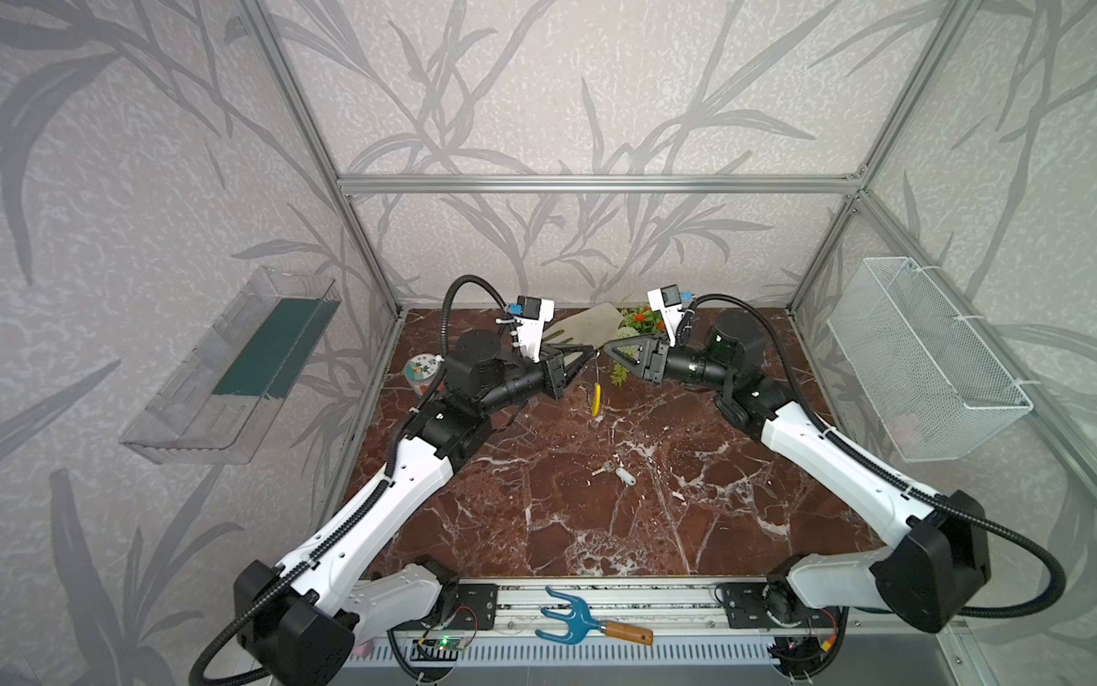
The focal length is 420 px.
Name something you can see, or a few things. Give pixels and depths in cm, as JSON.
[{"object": "beige gardening glove", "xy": [593, 325], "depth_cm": 119.5}, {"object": "white pot with flowers", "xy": [638, 321], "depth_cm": 99.6}]
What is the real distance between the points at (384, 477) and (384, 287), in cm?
84.8
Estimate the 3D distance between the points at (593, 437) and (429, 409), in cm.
50.9
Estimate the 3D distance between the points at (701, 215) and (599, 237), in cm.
26.5
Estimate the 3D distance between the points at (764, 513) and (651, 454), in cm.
25.3
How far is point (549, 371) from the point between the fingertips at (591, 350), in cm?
10.9
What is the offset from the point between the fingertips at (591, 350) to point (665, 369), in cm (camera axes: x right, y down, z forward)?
11.2, 2.9, -2.8
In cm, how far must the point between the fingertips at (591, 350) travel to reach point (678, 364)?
13.5
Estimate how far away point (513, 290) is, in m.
1.248
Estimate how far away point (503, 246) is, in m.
1.134
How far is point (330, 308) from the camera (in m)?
0.769
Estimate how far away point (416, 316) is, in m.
1.227
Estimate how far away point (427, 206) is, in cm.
103.4
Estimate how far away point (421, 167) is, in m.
0.959
